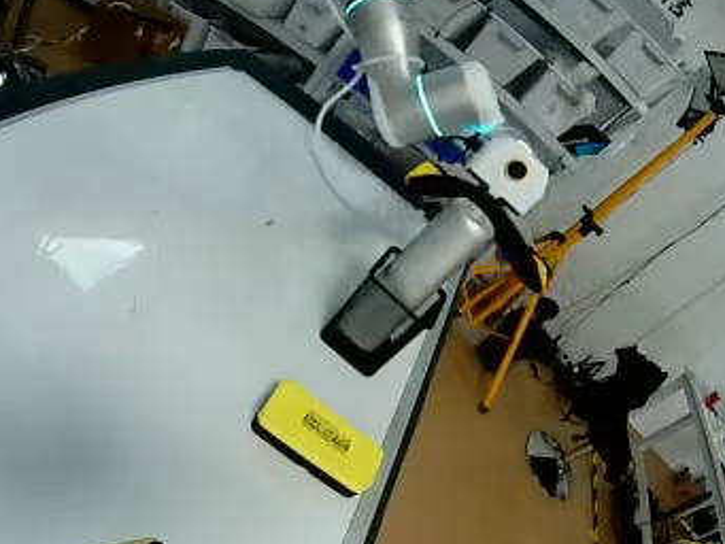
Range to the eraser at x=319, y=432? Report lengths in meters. Around 0.35 m
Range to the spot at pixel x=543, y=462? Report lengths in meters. Around 1.84 m
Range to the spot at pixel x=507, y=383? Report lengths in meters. Around 2.13 m
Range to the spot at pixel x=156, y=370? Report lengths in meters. Around 0.33 m
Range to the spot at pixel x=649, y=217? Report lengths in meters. Around 2.17 m
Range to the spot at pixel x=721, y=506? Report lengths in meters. Around 1.15 m
